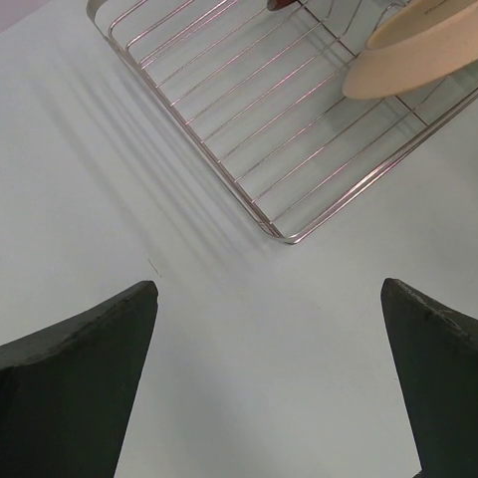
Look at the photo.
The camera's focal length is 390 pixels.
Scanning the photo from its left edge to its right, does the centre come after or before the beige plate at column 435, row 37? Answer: Before.
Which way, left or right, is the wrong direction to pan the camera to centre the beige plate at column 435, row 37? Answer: Left.
